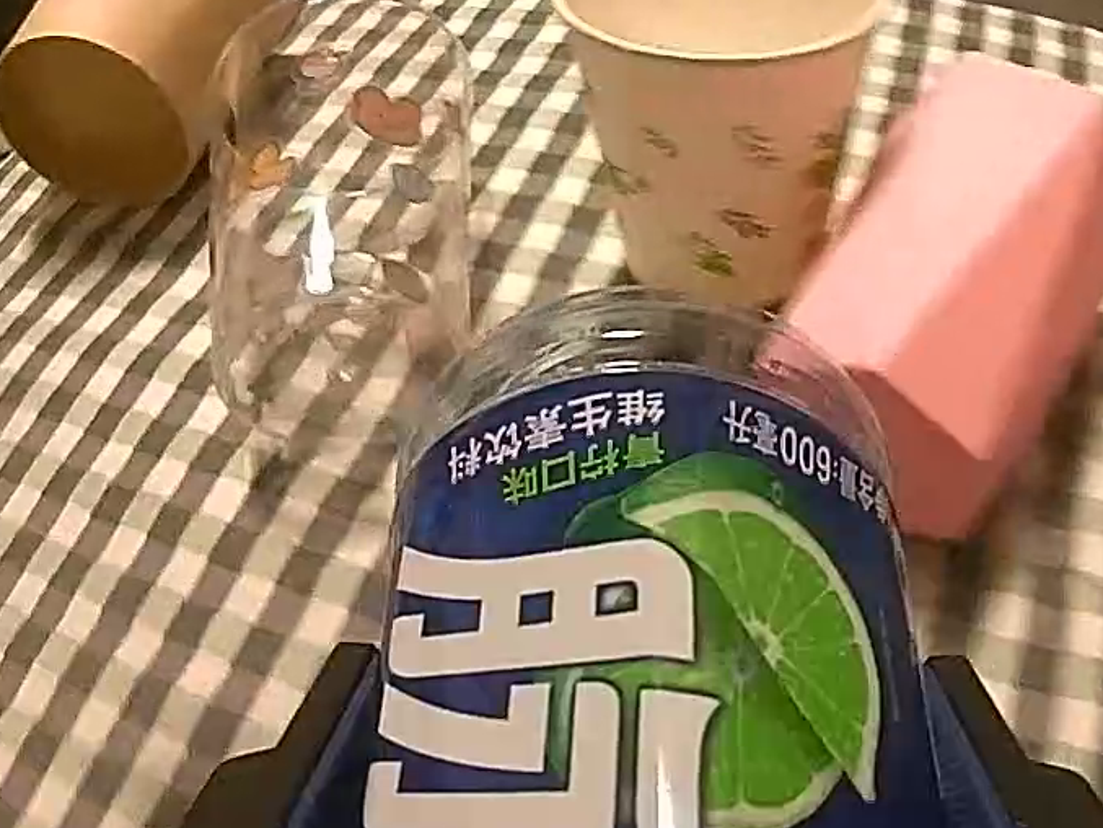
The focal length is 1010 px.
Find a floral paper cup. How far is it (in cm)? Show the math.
Location: (712, 132)
Endpoints: (574, 59), (843, 136)
Apparent size = √((843 − 574)² + (136 − 59)²) = 280 px
Physical size ≈ 5.9 cm
Distance from the camera = focal length × physical size ÷ apparent size = 1010 × 5.9 ÷ 280 = 21.3 cm
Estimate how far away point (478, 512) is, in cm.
10.5
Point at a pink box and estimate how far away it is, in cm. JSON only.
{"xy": [975, 264], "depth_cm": 18.1}
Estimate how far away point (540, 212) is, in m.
0.28
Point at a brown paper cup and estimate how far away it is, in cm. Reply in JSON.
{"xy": [105, 74], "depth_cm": 24.5}
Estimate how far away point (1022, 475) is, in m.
0.21
